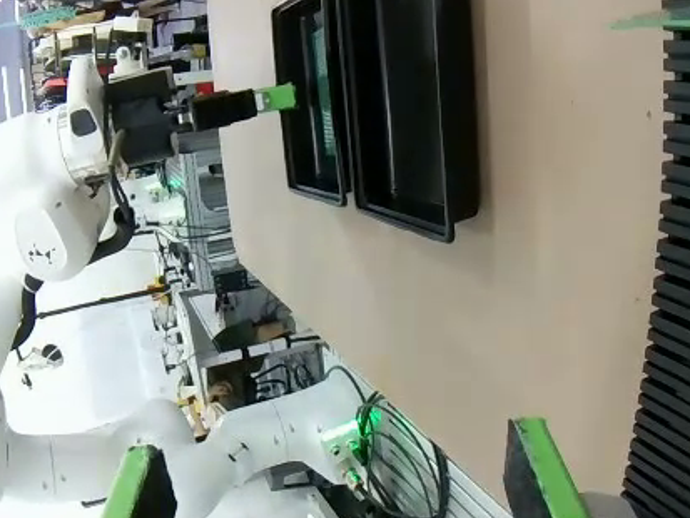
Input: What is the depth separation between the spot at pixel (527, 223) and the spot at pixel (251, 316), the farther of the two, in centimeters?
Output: The difference in camera distance, the spot at pixel (251, 316) minus the spot at pixel (527, 223), is 293.1 cm.
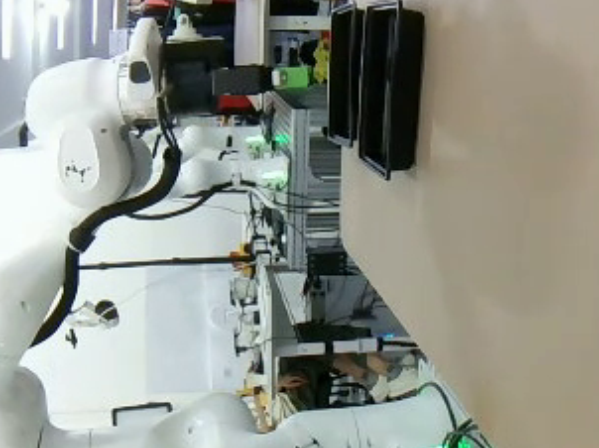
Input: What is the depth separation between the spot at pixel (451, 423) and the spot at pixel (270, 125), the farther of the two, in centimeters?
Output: The difference in camera distance, the spot at pixel (270, 125) minus the spot at pixel (451, 423), is 200.5 cm.
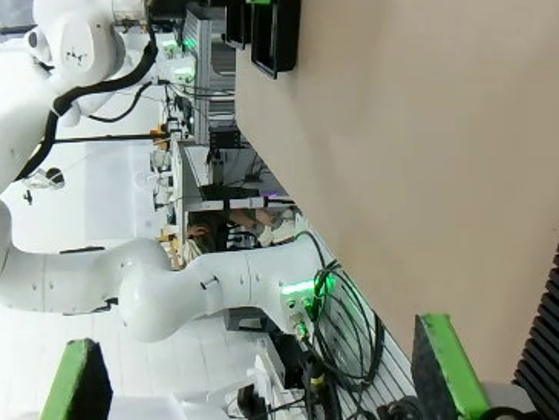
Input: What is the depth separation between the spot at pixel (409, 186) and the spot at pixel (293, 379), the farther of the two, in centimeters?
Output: The difference in camera distance, the spot at pixel (293, 379) minus the spot at pixel (409, 186), is 71.4 cm.
